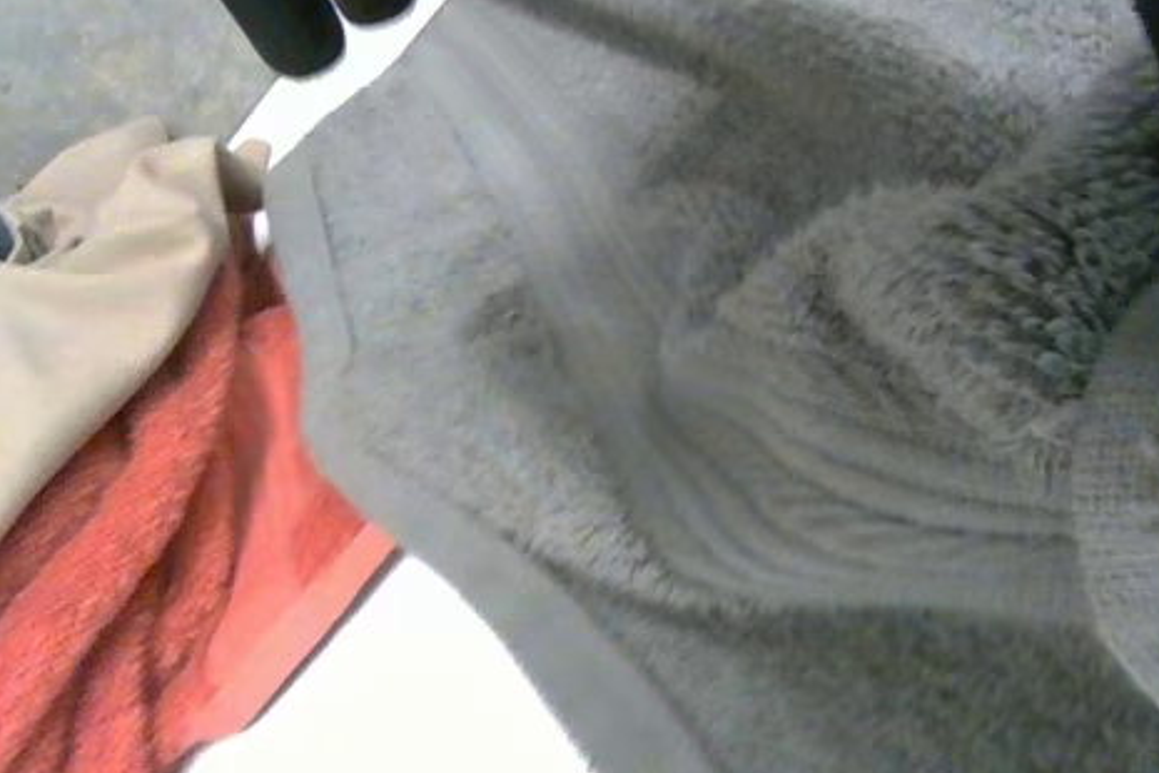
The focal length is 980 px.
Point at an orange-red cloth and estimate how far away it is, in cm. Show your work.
Pixel: (175, 572)
Opposite edges: (25, 511), (264, 702)
Size in pixels = √((264 − 25)² + (702 − 511)²) = 306 px
Physical size ≈ 7.2 cm
Distance = focal length × physical size / size in pixels = 980 × 7.2 / 306 = 23.1 cm
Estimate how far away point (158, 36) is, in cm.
51.2
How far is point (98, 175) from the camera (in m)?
0.45
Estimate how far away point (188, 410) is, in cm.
25.5
